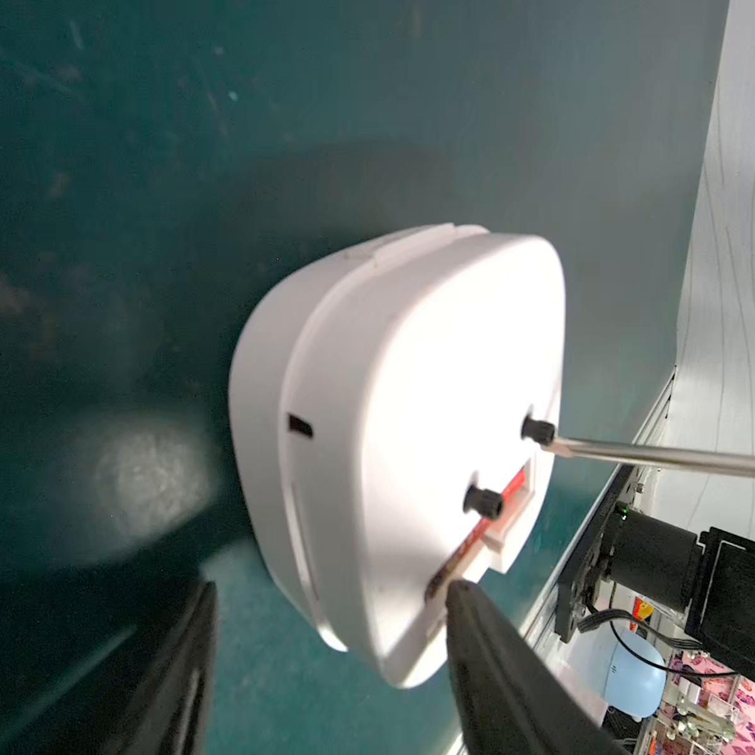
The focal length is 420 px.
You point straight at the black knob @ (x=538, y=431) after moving fifty-two millimetres right and twenty-six millimetres up.
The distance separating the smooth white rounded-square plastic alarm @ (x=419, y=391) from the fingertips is fifty-four millimetres.
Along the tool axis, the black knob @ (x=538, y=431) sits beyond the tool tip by twenty-seven millimetres.
